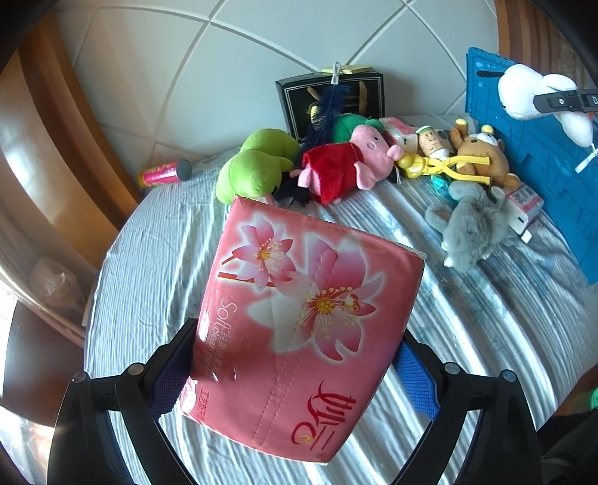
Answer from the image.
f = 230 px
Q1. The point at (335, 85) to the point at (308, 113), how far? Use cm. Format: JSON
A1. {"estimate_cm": 10.7}

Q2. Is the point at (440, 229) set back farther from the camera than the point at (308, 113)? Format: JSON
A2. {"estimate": false}

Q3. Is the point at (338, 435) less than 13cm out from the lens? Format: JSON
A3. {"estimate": true}

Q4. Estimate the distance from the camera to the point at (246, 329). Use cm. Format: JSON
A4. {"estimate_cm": 8.5}

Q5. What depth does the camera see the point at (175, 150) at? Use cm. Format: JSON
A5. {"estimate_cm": 64.1}

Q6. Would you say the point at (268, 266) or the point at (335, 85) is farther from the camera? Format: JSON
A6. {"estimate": "point at (335, 85)"}

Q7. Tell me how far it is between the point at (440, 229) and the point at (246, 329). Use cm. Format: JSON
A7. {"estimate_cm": 35.9}

